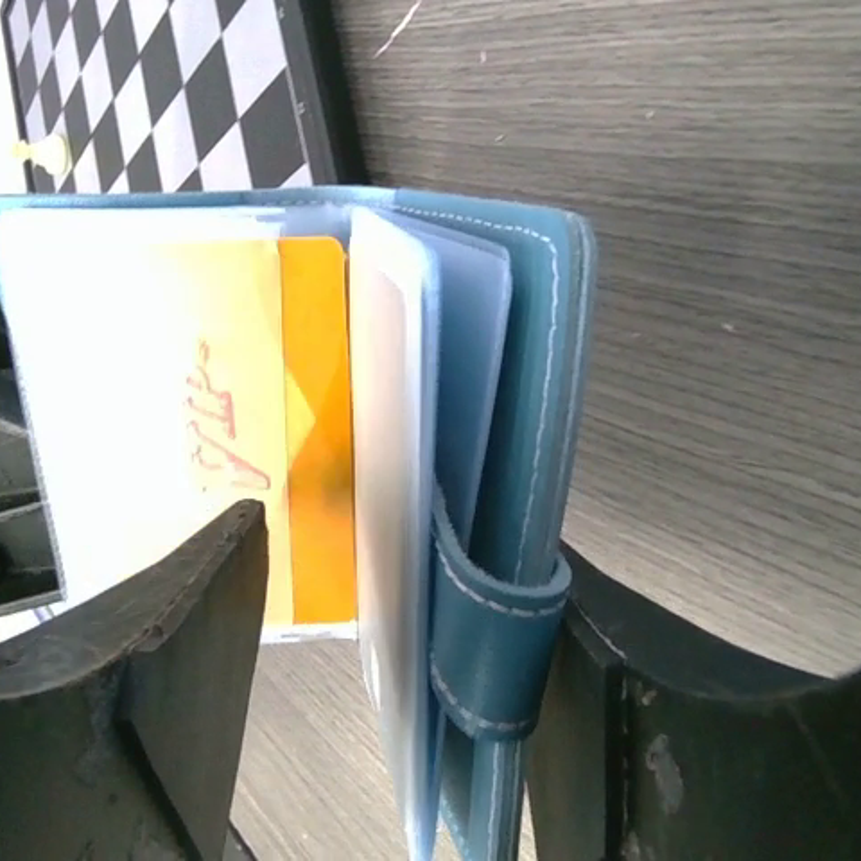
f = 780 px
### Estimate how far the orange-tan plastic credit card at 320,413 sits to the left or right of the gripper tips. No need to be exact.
left 12 millimetres

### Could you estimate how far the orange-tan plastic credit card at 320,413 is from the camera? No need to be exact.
148 millimetres

